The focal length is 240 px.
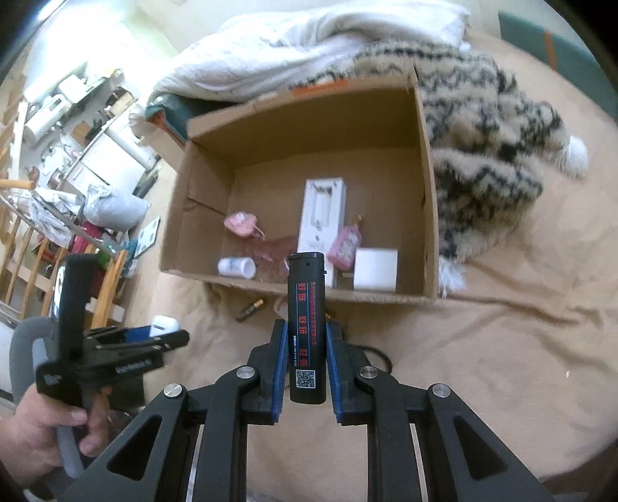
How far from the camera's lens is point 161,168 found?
6.661 feet

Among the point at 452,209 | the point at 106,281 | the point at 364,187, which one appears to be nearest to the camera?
the point at 452,209

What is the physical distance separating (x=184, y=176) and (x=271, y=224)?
134mm

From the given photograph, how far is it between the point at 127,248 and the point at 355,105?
70.33 inches

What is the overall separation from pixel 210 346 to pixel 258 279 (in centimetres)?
10.8

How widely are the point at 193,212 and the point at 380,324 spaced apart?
0.263 m

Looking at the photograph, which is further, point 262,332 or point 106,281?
point 106,281

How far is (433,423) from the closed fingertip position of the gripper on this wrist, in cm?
8.6

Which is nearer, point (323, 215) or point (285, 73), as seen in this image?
point (323, 215)

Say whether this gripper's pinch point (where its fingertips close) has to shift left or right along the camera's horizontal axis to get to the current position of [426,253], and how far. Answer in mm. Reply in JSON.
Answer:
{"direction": "right", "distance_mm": 96}

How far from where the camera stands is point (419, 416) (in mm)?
60

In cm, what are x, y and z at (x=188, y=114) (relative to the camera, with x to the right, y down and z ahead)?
(-31.4, -40.5, 47.3)

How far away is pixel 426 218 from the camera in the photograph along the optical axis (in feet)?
0.584

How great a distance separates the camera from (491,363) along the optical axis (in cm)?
15.6

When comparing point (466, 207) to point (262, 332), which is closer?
point (466, 207)

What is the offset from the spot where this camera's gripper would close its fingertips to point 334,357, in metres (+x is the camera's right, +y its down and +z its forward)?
(0.009, -0.002, -0.042)

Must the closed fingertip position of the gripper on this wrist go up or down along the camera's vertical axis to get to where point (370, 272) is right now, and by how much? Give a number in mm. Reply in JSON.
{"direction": "up", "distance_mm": 32}

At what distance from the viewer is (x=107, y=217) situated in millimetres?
1332

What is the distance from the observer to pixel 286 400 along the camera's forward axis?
0.216 metres

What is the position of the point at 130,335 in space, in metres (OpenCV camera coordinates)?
(-0.204, 0.078, 0.210)

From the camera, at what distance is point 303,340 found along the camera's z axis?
0.104 meters

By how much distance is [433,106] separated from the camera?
245mm

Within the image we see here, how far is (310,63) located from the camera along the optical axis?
42.3cm

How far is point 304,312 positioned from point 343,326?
0.134 metres

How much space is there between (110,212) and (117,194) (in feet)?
0.526

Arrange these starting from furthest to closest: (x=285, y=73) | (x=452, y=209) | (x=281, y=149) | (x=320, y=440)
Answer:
1. (x=285, y=73)
2. (x=281, y=149)
3. (x=452, y=209)
4. (x=320, y=440)

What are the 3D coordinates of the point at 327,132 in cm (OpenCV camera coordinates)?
(2.3, -15.6, 24.1)
